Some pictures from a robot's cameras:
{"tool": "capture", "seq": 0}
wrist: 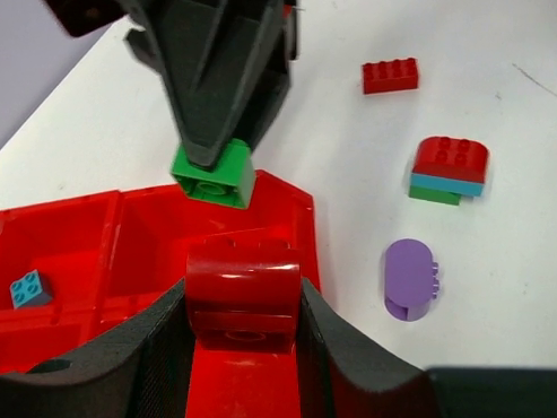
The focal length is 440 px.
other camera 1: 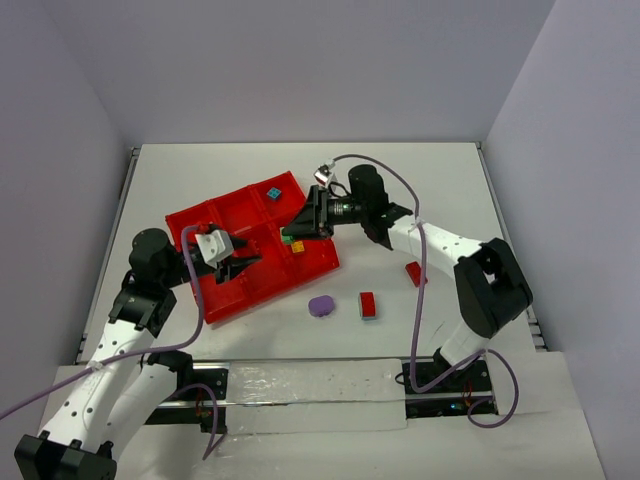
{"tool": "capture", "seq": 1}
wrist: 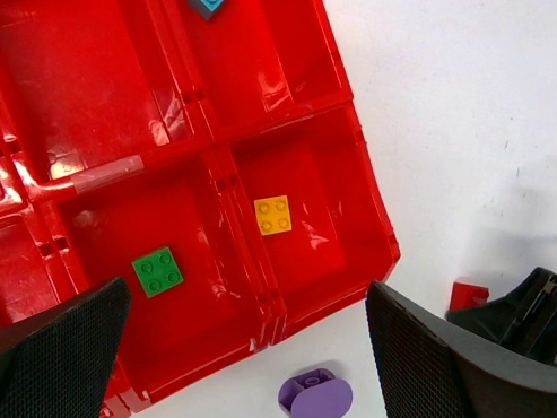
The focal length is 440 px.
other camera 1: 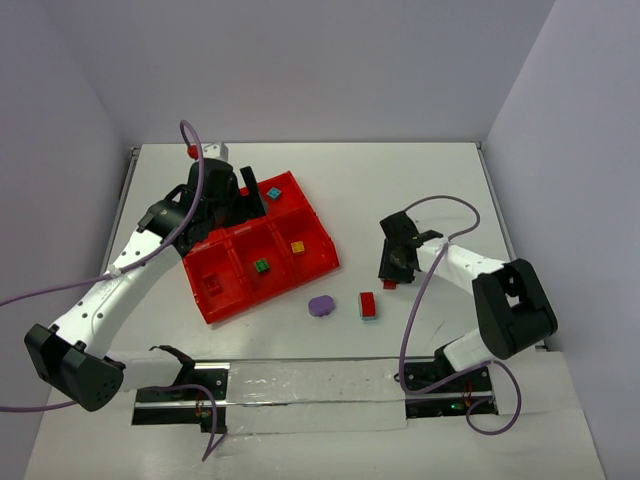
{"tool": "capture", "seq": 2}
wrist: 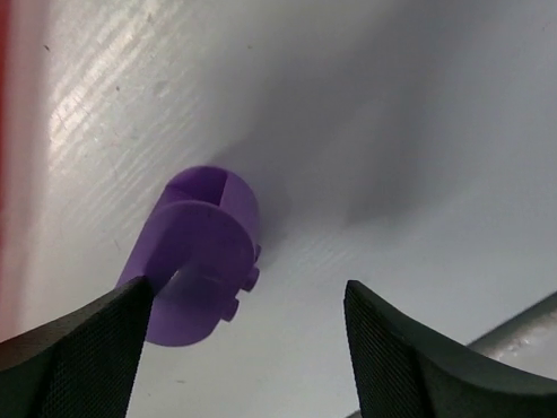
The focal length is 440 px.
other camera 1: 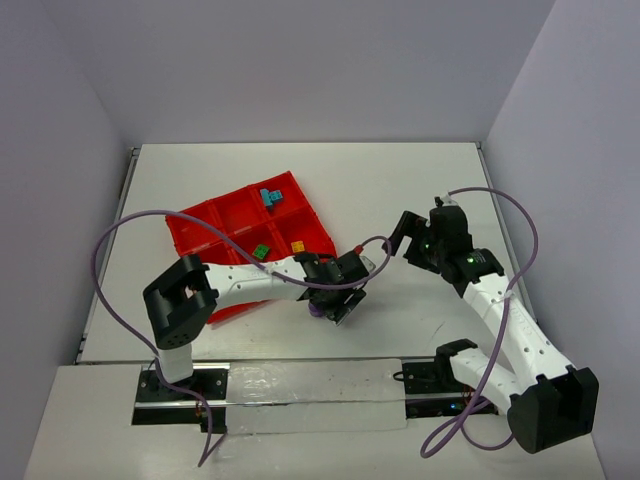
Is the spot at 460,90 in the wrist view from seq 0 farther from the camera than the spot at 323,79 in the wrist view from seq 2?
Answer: Yes
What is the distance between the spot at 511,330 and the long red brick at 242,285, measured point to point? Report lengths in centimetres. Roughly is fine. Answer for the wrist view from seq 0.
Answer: Roughly 32 centimeters
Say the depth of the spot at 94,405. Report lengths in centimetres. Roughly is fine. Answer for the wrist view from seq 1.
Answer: Roughly 12 centimeters
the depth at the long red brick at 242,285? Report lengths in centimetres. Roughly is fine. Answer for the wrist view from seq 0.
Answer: Roughly 12 centimeters
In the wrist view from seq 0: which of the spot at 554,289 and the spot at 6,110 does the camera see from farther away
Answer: The spot at 6,110
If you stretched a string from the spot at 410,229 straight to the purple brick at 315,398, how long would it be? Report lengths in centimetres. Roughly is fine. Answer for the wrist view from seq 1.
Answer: Roughly 20 centimeters
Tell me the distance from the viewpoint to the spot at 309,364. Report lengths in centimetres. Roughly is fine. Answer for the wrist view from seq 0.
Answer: Roughly 10 centimeters
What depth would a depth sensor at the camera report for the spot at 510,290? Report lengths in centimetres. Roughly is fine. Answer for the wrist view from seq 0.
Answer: Roughly 37 centimeters
